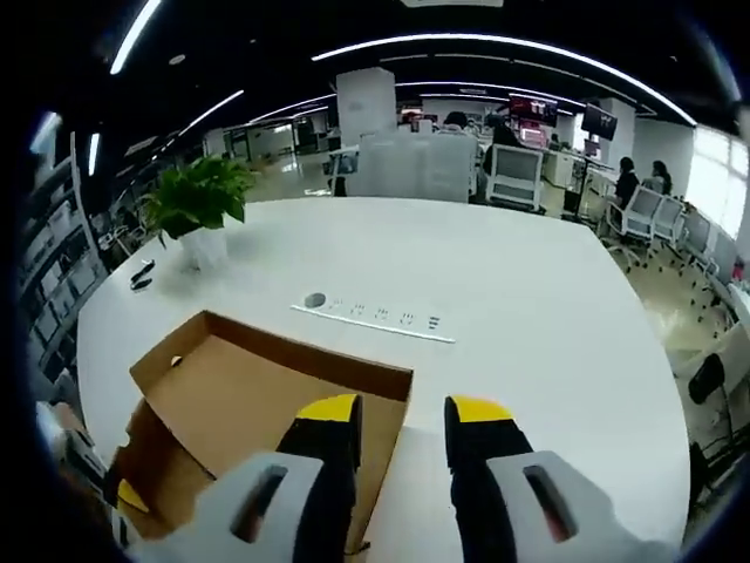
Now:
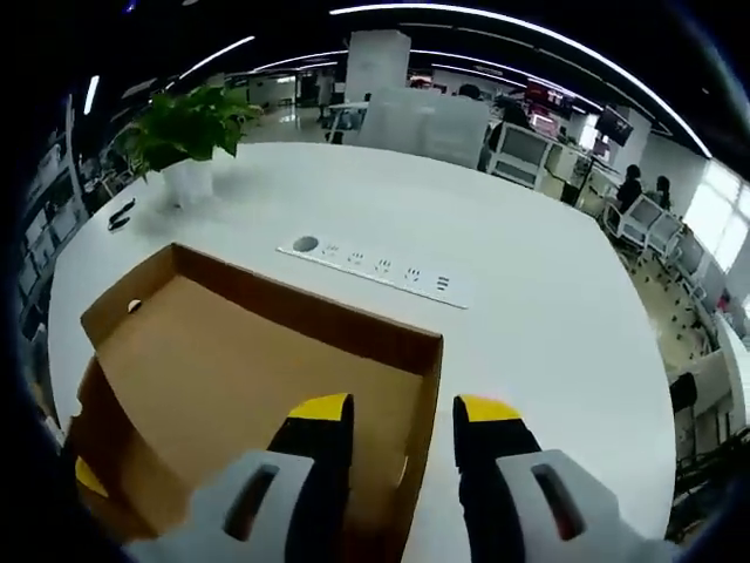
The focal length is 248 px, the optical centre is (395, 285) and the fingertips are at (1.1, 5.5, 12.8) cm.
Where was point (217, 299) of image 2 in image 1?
[243, 353]
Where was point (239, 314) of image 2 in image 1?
[262, 364]
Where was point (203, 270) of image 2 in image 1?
[231, 331]
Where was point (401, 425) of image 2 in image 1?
[388, 448]
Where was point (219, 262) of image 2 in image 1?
[244, 325]
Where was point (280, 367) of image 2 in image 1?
[297, 403]
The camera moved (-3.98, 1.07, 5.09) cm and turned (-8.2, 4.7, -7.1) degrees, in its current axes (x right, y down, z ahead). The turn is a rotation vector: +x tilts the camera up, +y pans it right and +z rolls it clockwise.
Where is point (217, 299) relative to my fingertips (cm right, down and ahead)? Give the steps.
In image 1: (243, 353)
Lens distortion: too large to triangulate
Depth ≈ 19.4 cm
Right of the camera ≈ -17.3 cm
Down from the camera ≈ 1.3 cm
From the fingertips = (right, down, depth) - fingertips = (-17.3, 1.3, 19.4) - (1.1, 5.5, 12.8) = (-18.4, -4.2, 6.6) cm
Between the fingers? no
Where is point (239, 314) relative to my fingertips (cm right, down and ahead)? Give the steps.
In image 1: (262, 364)
Lens distortion: too large to triangulate
Depth ≈ 18.8 cm
Right of the camera ≈ -13.9 cm
Down from the camera ≈ 2.6 cm
From the fingertips = (right, down, depth) - fingertips = (-13.9, 2.6, 18.8) - (1.1, 5.5, 12.8) = (-15.0, -2.9, 6.0) cm
Between the fingers? no
